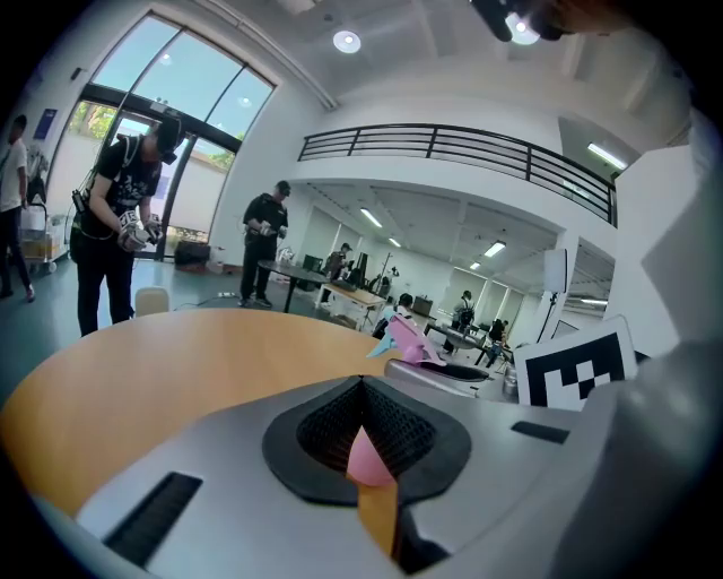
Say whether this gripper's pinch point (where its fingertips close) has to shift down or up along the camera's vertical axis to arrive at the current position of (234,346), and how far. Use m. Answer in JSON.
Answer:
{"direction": "down", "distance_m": 0.052}

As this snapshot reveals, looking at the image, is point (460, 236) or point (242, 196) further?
point (460, 236)

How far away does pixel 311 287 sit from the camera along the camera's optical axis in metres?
3.81

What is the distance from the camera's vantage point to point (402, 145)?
1860mm

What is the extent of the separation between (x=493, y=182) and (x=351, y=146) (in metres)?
2.07

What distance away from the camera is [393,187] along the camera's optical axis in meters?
1.98

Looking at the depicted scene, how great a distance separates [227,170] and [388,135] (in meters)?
2.58

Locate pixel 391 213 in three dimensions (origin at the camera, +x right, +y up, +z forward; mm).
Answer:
(651, 1689, 3352)

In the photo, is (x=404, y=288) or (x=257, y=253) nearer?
(x=257, y=253)

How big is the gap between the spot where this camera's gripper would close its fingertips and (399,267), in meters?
4.47

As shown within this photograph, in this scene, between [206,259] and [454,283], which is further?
[454,283]

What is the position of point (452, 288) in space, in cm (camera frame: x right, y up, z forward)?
(232.0, 11.8, 399.7)

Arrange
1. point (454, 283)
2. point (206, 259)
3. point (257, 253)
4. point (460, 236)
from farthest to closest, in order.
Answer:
point (454, 283)
point (460, 236)
point (206, 259)
point (257, 253)

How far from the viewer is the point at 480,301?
3.83 metres

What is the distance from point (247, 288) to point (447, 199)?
109.98 inches

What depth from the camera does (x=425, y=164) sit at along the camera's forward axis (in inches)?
64.14

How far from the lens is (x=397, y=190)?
2.36 m

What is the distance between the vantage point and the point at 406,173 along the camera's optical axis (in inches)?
68.64

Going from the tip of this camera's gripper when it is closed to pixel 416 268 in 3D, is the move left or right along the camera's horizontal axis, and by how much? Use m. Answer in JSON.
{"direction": "right", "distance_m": 1.418}

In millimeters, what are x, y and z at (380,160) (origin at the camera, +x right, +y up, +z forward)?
(256, 1732, 1873)

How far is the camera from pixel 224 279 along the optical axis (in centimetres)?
217.5

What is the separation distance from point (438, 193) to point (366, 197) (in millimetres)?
1553

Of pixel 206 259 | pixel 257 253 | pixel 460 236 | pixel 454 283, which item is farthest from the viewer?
pixel 454 283

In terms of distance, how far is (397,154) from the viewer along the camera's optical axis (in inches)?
75.21

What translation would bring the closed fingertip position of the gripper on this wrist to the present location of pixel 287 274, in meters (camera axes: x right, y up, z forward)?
(-0.596, 0.210, 1.200)

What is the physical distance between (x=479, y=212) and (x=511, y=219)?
0.44 meters

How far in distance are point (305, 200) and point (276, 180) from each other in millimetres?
793
